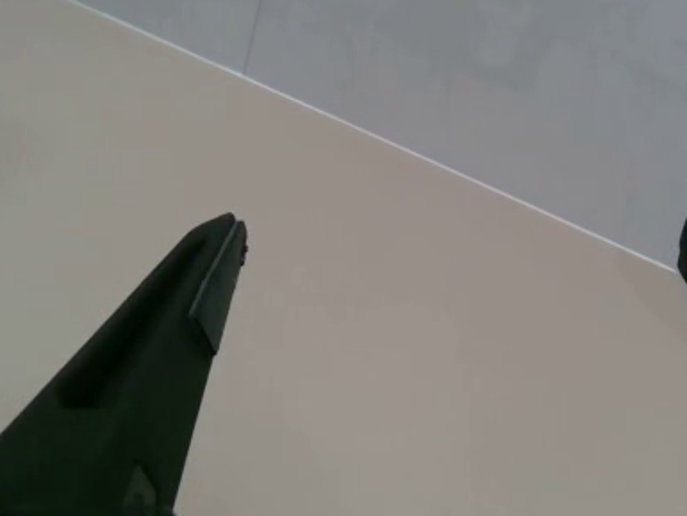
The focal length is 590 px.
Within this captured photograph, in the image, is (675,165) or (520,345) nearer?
(520,345)

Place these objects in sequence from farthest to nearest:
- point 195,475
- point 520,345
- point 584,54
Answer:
1. point 584,54
2. point 520,345
3. point 195,475

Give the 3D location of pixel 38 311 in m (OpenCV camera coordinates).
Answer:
(-0.167, 0.030, 0.349)

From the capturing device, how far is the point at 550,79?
0.655 m

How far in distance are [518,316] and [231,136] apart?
0.976 feet

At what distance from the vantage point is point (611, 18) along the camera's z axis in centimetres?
59.9

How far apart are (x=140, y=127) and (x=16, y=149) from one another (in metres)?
0.092

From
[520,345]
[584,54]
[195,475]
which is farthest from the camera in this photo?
[584,54]

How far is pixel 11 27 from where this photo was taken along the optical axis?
0.583 metres

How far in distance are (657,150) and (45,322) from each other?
0.642 m

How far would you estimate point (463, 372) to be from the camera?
39.8 centimetres

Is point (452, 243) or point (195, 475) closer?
point (195, 475)

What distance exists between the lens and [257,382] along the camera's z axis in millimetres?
353

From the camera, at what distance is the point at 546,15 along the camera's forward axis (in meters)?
0.621

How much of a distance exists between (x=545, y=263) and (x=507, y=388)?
16.7cm

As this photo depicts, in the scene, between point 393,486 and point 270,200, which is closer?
point 393,486

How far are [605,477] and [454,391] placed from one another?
0.372 ft

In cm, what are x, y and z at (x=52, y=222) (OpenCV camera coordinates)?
(-18.6, -2.3, 40.5)

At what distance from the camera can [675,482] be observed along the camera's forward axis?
37.3 centimetres

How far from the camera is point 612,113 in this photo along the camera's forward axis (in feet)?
2.128

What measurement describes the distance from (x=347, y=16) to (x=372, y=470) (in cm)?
55.7

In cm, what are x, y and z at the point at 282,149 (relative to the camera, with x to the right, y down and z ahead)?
(-5.2, -9.9, 54.2)

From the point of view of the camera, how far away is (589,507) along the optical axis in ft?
1.124
